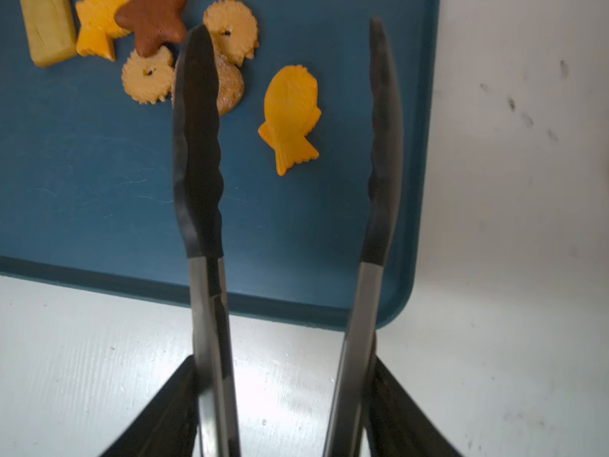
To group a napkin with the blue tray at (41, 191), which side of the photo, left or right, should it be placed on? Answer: left
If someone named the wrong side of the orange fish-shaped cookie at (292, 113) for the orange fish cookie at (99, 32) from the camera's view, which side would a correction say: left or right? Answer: left
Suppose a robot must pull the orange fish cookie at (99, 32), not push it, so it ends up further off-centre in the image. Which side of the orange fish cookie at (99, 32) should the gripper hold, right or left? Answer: left
